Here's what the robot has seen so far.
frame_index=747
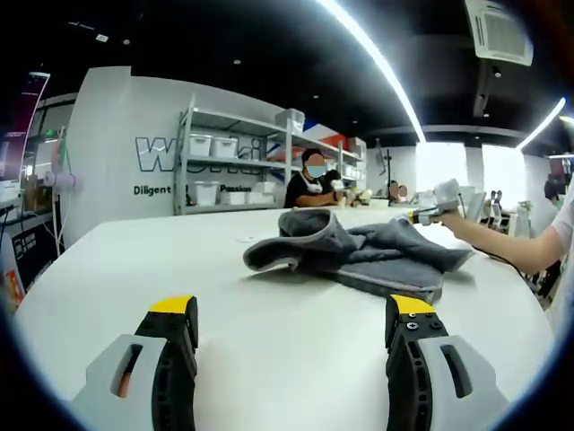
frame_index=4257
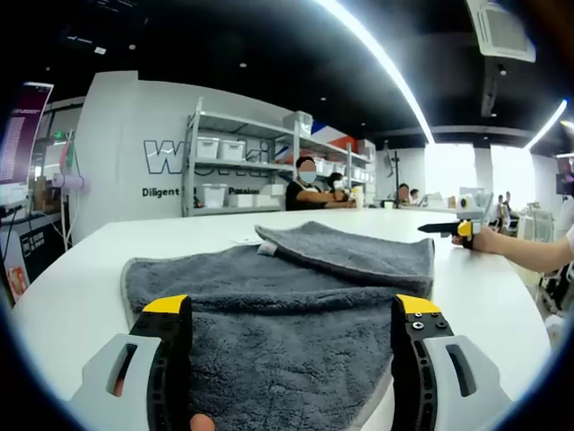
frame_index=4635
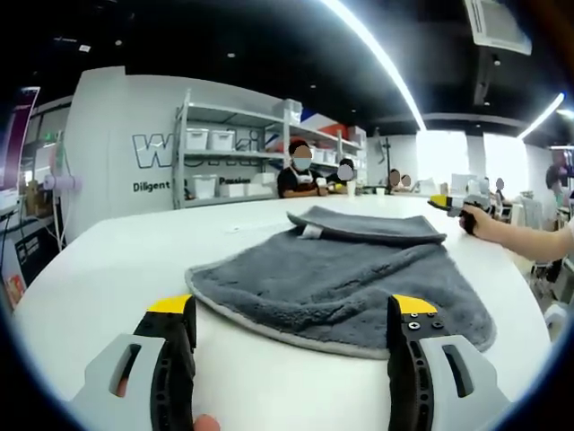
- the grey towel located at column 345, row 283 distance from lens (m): 0.19
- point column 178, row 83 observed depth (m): 1.95
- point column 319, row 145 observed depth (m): 4.31
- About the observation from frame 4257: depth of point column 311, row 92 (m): 2.94
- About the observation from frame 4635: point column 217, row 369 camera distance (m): 0.09
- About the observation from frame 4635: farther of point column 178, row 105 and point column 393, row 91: point column 393, row 91
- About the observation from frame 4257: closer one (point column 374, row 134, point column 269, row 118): point column 269, row 118
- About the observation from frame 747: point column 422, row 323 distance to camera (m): 0.07
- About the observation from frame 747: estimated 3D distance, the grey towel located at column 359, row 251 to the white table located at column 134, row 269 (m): 0.34
